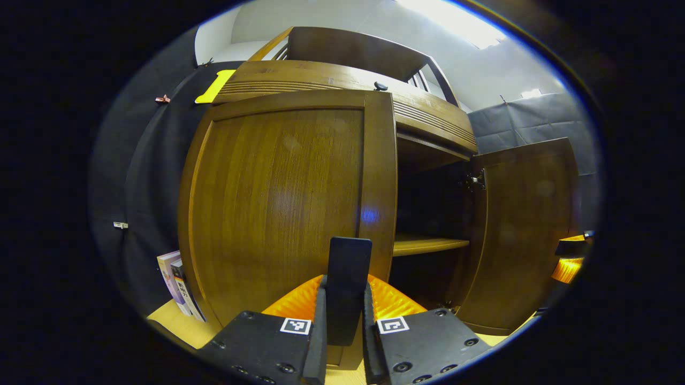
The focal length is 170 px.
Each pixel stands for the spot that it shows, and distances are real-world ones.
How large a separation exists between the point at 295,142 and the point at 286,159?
0.075ft

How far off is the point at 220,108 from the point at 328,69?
20.9 centimetres

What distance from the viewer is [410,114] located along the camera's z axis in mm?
266

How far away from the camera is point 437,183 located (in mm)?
463

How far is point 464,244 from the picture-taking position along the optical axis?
0.31m

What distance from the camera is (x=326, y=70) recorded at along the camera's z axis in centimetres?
24.0

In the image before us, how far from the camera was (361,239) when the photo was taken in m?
0.11

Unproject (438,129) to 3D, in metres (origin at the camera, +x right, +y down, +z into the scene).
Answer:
(0.198, -0.150, 0.277)

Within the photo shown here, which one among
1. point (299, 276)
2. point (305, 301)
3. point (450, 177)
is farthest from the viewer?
point (450, 177)

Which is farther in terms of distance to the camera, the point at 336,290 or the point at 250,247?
the point at 250,247

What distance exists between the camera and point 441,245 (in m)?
0.30

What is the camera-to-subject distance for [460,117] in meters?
0.31

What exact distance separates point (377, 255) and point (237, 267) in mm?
154

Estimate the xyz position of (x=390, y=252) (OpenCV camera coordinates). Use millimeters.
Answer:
(47, 60, 144)

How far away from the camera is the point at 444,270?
0.36 metres

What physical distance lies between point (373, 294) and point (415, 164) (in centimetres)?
42.3

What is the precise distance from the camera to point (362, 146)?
0.16m

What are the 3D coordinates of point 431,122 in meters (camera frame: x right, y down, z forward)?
(0.182, -0.163, 0.276)

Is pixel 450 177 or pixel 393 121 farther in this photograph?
pixel 450 177

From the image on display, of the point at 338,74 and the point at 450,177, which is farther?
the point at 450,177

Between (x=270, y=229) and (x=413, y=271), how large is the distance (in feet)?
1.70

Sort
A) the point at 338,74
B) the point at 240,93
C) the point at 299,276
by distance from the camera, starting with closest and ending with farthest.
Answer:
the point at 299,276 < the point at 240,93 < the point at 338,74

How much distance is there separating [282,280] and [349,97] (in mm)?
241
